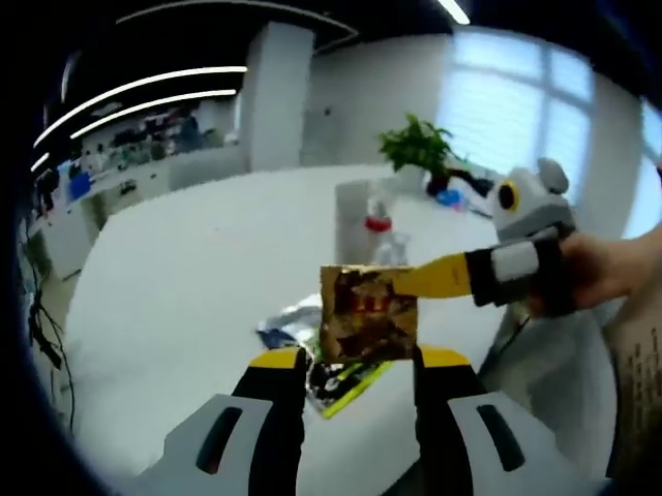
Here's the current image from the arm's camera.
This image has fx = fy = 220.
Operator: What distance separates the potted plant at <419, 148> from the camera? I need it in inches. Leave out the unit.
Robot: 34.2
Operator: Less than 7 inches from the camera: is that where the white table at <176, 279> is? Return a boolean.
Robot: false
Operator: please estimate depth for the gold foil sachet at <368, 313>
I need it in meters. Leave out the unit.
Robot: 0.133
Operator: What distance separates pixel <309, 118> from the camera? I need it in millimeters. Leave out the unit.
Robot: 2912
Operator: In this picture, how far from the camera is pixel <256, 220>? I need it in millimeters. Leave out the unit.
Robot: 541
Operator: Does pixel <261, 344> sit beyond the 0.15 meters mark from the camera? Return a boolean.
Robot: true
